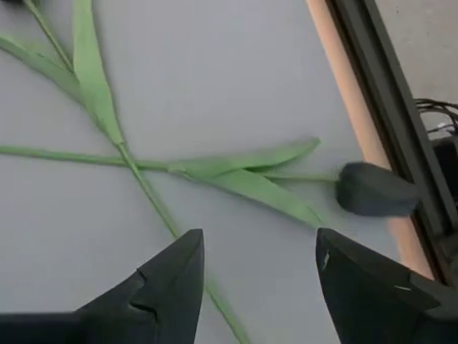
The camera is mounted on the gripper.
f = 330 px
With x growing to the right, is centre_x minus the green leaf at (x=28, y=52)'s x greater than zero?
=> yes
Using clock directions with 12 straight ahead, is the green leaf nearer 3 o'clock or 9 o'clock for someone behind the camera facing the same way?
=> 9 o'clock
